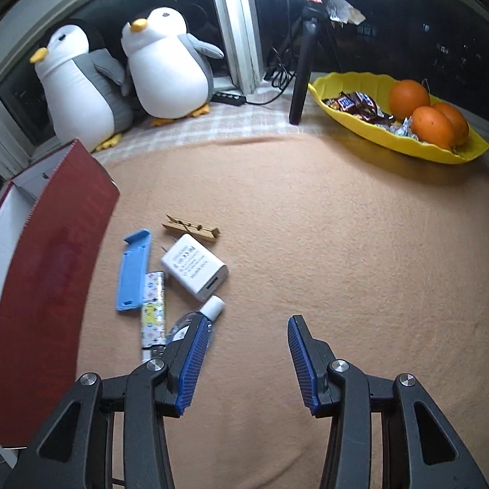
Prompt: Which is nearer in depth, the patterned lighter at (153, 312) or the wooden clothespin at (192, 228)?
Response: The patterned lighter

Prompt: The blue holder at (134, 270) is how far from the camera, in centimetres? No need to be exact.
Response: 20 cm

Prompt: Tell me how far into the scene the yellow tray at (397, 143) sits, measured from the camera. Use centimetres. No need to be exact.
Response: 19 cm

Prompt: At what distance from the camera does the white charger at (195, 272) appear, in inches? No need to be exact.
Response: 7 in

